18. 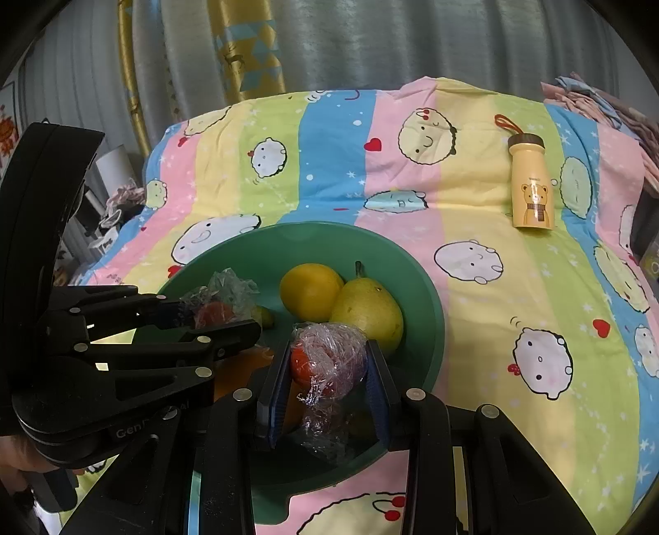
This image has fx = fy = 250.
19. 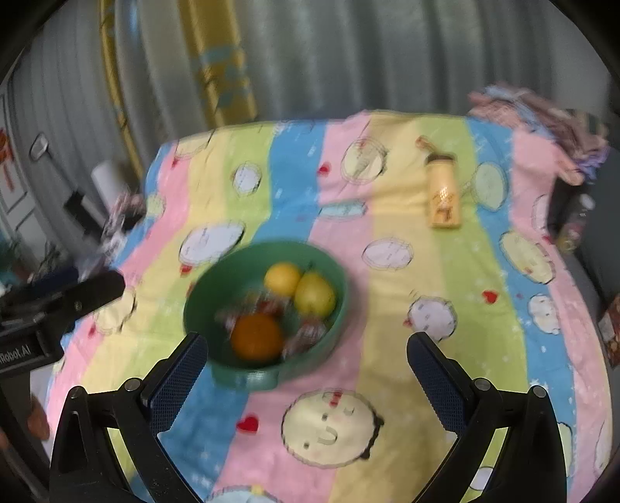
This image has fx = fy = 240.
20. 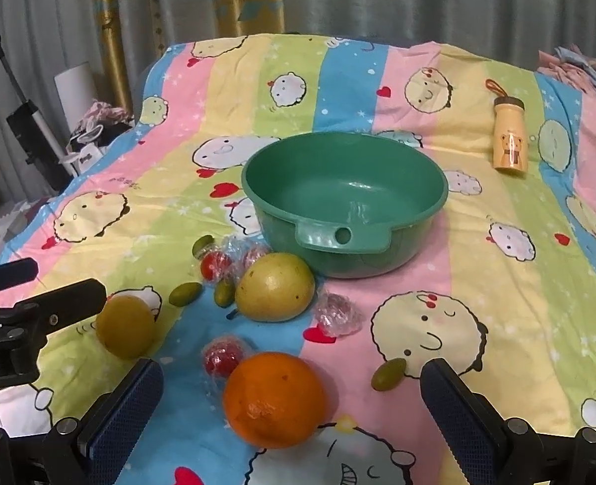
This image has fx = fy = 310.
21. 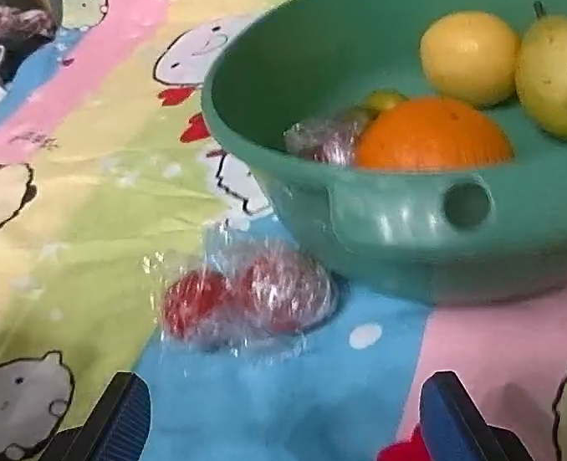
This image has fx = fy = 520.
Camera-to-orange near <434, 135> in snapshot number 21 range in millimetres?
From the lens, the orange near <434, 135> in snapshot number 21 is about 180 mm away.

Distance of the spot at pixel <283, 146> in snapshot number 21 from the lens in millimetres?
Judging by eye, the spot at pixel <283, 146> in snapshot number 21 is 247 mm from the camera.

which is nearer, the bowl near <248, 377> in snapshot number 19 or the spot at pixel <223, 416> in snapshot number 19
From the camera's viewpoint, the closer of the bowl near <248, 377> in snapshot number 19 and the spot at pixel <223, 416> in snapshot number 19 is the bowl near <248, 377> in snapshot number 19.

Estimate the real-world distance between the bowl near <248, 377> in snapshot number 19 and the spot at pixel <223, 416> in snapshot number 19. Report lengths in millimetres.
The direct distance between the bowl near <248, 377> in snapshot number 19 and the spot at pixel <223, 416> in snapshot number 19 works out to 100 mm.

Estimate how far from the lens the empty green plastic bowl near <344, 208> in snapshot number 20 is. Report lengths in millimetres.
From the lens, the empty green plastic bowl near <344, 208> in snapshot number 20 is about 380 mm away.

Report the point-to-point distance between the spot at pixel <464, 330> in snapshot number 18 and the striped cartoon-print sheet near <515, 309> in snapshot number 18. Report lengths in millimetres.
The spot at pixel <464, 330> in snapshot number 18 and the striped cartoon-print sheet near <515, 309> in snapshot number 18 sit about 65 mm from each other.

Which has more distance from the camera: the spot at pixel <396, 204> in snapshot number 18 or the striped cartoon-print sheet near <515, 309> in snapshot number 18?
For the striped cartoon-print sheet near <515, 309> in snapshot number 18 versus the spot at pixel <396, 204> in snapshot number 18, the deeper object is the spot at pixel <396, 204> in snapshot number 18.

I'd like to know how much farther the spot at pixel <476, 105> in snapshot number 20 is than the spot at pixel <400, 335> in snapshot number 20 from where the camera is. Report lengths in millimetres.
Relative to the spot at pixel <400, 335> in snapshot number 20, the spot at pixel <476, 105> in snapshot number 20 is further back by 242 mm.

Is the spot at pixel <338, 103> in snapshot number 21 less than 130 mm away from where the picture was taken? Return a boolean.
false

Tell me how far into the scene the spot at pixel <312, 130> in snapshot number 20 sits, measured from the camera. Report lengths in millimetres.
Measured from the camera, the spot at pixel <312, 130> in snapshot number 20 is 603 mm away.

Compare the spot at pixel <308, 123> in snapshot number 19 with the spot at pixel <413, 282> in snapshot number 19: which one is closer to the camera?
When the spot at pixel <308, 123> in snapshot number 19 and the spot at pixel <413, 282> in snapshot number 19 are compared by distance to the camera, the closer is the spot at pixel <413, 282> in snapshot number 19.

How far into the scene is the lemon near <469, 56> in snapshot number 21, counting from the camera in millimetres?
The range from the camera to the lemon near <469, 56> in snapshot number 21 is 243 mm.

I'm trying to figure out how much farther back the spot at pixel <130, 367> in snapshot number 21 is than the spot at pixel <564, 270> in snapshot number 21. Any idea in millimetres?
With the spot at pixel <564, 270> in snapshot number 21 set to zero depth, the spot at pixel <130, 367> in snapshot number 21 sits at 62 mm.

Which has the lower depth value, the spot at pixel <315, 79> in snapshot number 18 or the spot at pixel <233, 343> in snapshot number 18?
Comparing the spot at pixel <315, 79> in snapshot number 18 with the spot at pixel <233, 343> in snapshot number 18, the nearer to the camera is the spot at pixel <233, 343> in snapshot number 18.

